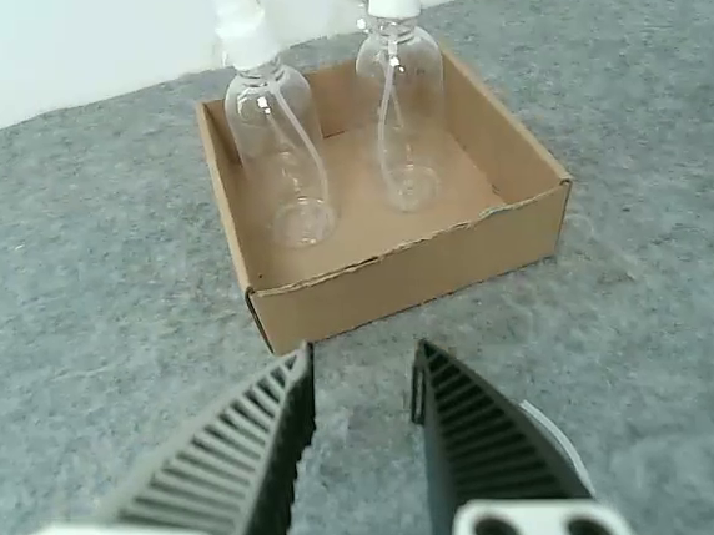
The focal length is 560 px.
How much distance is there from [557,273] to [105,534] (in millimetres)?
273

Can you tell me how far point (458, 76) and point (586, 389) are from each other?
0.681ft

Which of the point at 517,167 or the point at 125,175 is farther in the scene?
the point at 125,175

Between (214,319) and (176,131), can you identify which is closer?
(214,319)

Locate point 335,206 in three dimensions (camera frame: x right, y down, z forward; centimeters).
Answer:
(-1.4, -4.0, 36.7)

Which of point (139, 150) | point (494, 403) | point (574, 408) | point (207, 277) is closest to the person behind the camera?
point (494, 403)

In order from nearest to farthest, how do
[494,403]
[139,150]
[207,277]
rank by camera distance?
[494,403]
[207,277]
[139,150]

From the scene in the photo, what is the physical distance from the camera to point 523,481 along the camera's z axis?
0.084m

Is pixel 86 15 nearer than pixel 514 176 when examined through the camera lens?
No

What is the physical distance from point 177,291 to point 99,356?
0.056 m

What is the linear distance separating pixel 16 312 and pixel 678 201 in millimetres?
410

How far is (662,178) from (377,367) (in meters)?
0.211

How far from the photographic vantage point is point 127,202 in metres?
0.412

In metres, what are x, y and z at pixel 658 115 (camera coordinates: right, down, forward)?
(0.203, -0.102, 0.374)

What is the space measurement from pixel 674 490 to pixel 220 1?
0.955 feet

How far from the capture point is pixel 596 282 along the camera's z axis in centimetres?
29.7

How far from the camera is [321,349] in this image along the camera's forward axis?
0.986 feet

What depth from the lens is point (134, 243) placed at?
1.254 feet

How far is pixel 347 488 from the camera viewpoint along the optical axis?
25.7 centimetres

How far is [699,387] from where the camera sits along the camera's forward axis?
25.7 cm

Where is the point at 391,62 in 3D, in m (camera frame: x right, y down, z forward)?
(0.018, -0.110, 0.300)

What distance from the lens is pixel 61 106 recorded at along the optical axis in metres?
0.527

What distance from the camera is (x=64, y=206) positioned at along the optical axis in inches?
16.39
